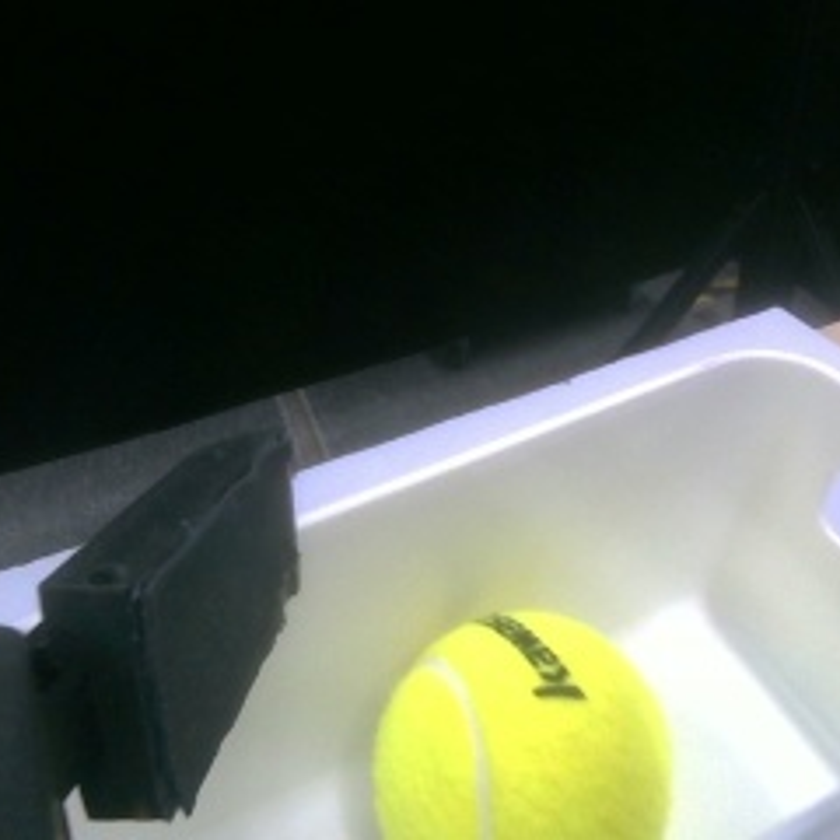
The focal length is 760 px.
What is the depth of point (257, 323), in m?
1.120
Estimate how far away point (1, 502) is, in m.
1.242
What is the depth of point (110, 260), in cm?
98.3
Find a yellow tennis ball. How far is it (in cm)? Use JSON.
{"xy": [519, 750], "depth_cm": 14.9}
